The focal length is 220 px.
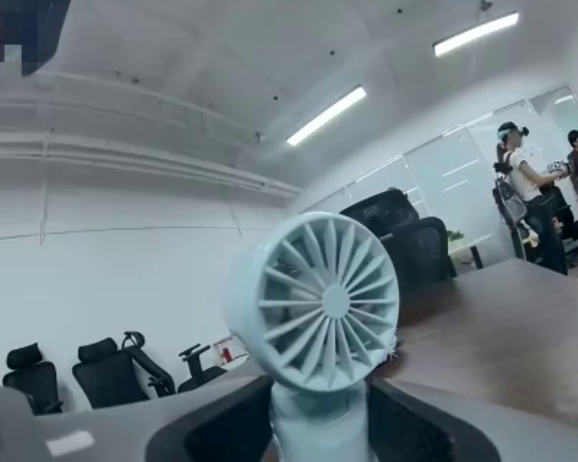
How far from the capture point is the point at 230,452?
5.6 cm

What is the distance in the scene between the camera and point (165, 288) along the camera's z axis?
2250mm

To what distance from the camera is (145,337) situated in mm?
1852

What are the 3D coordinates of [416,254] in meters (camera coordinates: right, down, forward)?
(0.505, 0.082, 0.776)

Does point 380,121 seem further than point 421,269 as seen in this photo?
Yes

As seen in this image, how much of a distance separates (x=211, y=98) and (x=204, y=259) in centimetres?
223.6

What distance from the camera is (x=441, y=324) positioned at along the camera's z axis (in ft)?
1.076

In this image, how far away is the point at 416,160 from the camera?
305.3 centimetres

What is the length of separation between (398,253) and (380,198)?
0.749ft

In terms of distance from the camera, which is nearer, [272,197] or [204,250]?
[204,250]

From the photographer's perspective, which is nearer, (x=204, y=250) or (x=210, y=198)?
(x=204, y=250)

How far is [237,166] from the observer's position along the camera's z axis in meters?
3.886

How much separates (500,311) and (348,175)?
12.362 ft

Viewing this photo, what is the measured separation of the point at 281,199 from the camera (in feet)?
15.198

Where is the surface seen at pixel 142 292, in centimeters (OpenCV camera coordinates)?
(-154.0, 57.6, 205.6)

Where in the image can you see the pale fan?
(320, 299)

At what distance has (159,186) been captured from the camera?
278.1 centimetres

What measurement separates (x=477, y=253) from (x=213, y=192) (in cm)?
375.7
